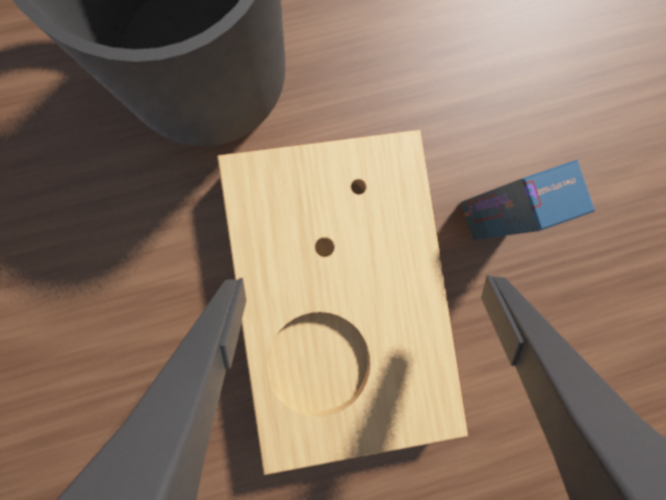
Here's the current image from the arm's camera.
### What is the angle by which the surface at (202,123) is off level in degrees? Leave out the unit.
90

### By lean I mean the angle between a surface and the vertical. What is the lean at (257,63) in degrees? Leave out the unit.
0

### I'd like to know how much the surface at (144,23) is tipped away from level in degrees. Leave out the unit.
0

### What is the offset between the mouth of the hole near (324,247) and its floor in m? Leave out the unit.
0.01

